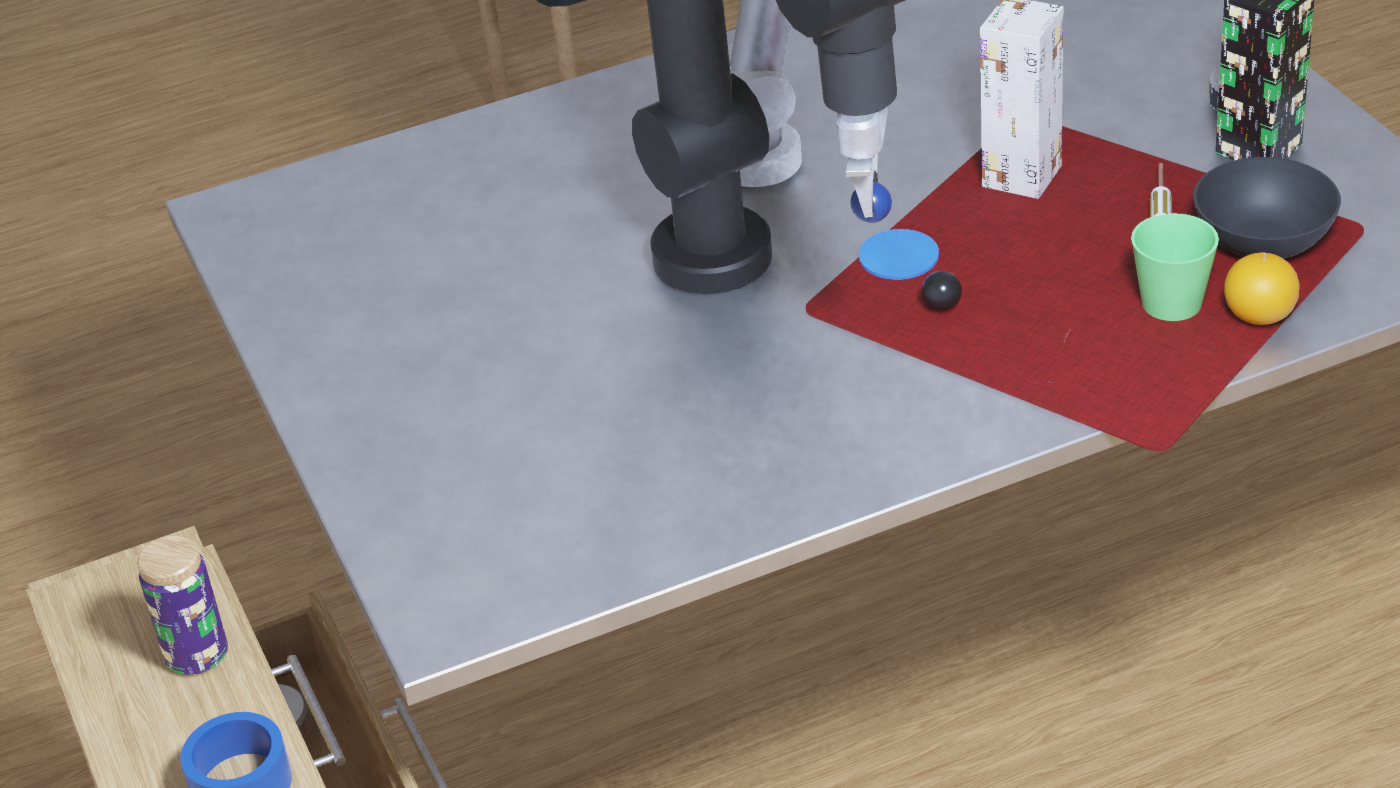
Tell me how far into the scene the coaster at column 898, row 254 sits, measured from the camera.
It's 2.72 m away.
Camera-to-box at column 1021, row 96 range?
I'd say 2.71 m.
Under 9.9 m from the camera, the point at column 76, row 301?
Yes
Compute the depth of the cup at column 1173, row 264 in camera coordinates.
2.54 m or so.
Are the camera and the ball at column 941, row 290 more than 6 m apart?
No
